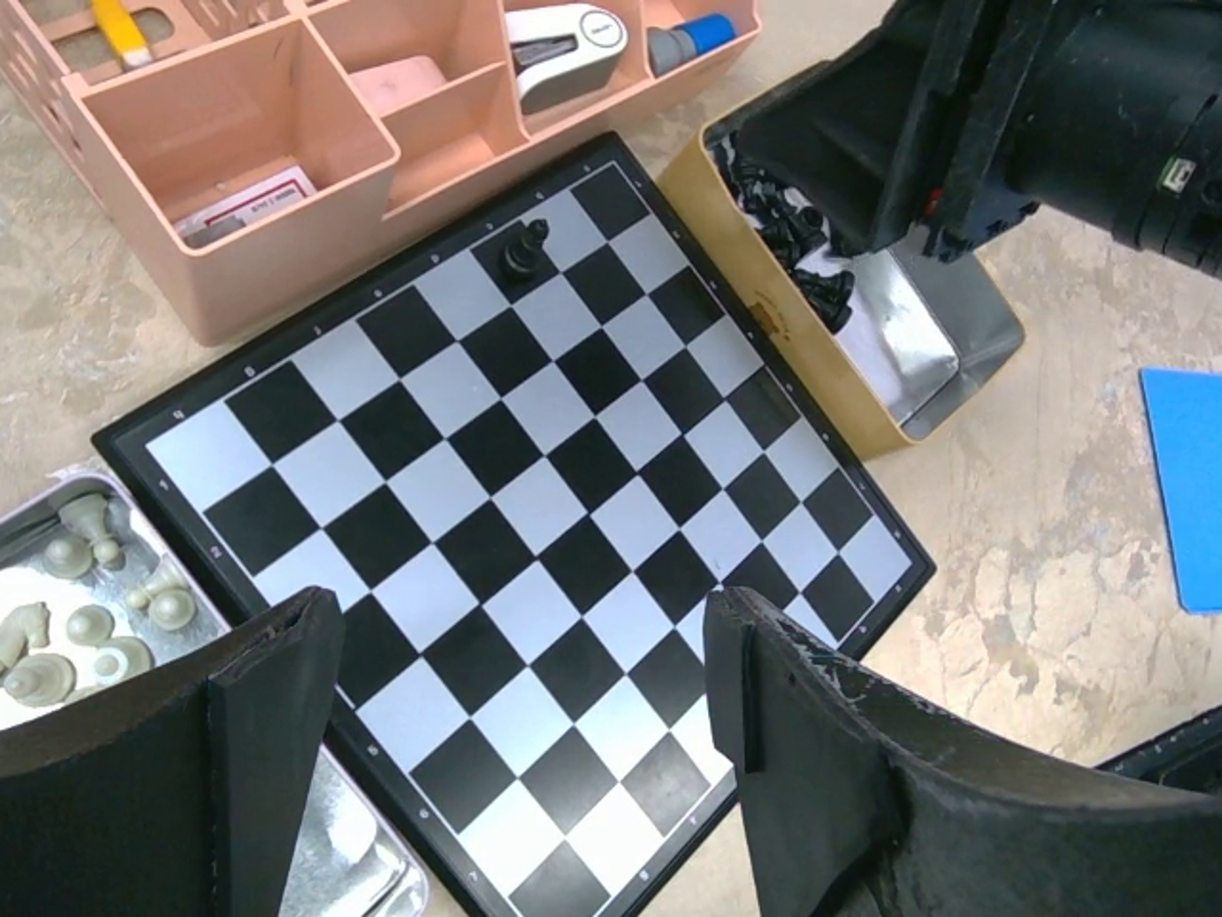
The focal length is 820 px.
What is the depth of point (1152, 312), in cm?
56.3
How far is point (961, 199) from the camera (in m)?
0.23
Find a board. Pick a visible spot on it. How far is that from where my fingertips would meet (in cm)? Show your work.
Where the fingertips would meet: pixel (532, 605), depth ≈ 14.8 cm
Board: pixel (499, 453), depth ≈ 35.6 cm
Forward = object depth - fingertip depth = 35.6 - 14.8 = 20.8 cm
Right of the fingertips ≈ -2.5 cm
Down from the fingertips ≈ -3.0 cm
Straight-line distance = √(forward² + right² + down²) = √(20.8² + (-2.5)² + (-3.0)²) = 21.2 cm
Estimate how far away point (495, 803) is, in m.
0.33
